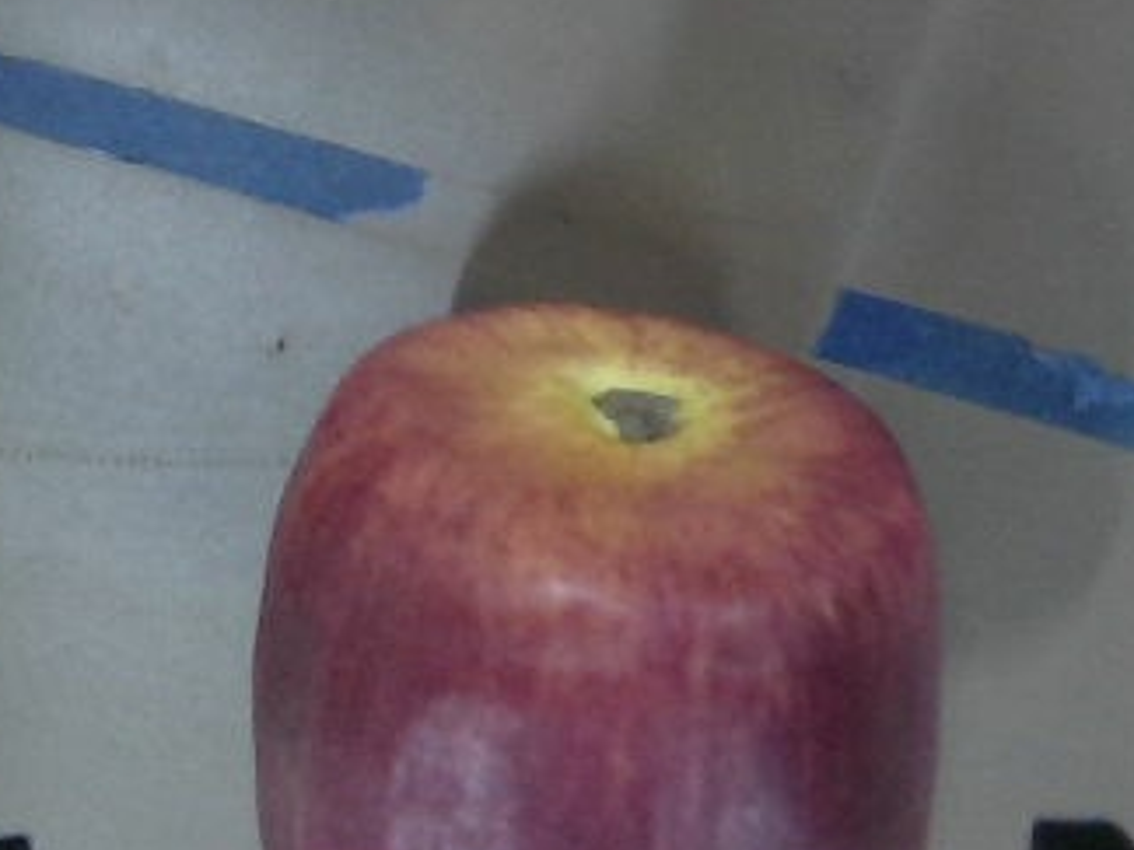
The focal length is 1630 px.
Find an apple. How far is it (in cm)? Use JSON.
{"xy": [600, 704], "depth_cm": 14.2}
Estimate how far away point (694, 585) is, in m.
0.14
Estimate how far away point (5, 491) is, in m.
0.23
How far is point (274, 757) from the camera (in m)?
0.16
